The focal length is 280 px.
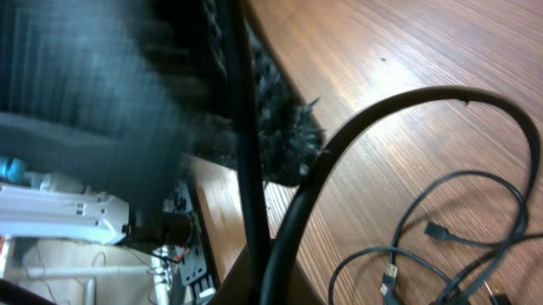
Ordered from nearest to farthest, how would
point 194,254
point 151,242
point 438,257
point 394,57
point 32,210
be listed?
point 438,257 < point 32,210 < point 394,57 < point 151,242 < point 194,254

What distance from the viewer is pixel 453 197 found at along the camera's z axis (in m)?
0.324

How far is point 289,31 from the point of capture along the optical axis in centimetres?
57.4

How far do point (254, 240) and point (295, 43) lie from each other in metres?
0.542

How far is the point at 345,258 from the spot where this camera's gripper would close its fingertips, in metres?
0.309

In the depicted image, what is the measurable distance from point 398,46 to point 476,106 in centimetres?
14.8

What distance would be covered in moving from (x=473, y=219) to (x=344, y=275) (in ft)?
0.553

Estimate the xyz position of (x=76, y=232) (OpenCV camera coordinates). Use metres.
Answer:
(-0.263, 0.111, 0.373)

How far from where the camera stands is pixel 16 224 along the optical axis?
1.080 feet

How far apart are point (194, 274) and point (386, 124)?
41.1 cm

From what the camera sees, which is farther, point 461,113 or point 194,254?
point 194,254

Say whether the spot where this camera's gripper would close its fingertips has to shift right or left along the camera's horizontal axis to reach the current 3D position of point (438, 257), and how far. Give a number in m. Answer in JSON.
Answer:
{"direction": "right", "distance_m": 0.197}

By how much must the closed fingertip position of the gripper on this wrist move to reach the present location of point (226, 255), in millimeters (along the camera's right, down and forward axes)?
(-77, 154, 406)

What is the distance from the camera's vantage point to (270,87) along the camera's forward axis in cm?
7.1

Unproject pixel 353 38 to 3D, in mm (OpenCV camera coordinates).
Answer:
(147, -197, 475)

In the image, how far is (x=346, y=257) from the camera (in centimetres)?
37.5

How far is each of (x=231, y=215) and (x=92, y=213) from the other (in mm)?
226

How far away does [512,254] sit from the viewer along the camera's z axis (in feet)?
0.919

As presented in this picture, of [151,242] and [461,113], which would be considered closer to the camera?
[461,113]

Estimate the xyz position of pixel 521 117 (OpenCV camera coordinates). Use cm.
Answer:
(28.6, -3.9, 30.9)

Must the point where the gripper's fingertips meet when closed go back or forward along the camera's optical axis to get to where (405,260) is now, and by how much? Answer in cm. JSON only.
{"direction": "forward", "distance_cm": 23.9}

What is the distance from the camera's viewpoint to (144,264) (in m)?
1.857

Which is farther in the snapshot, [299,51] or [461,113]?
[299,51]

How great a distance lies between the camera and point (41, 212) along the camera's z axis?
13.62 inches

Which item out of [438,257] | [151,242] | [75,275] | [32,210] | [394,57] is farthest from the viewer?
[75,275]

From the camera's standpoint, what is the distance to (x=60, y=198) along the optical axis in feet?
1.211
